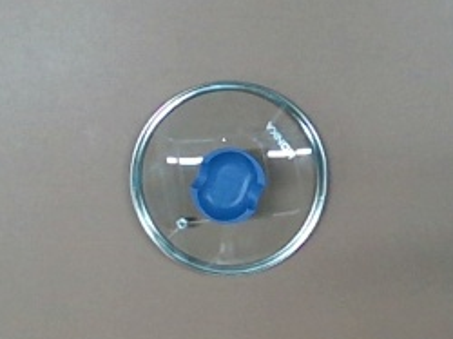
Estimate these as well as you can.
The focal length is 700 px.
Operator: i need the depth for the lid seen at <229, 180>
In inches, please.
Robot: About 22.6 in.
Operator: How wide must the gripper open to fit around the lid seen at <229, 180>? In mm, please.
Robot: My estimate is 174 mm.
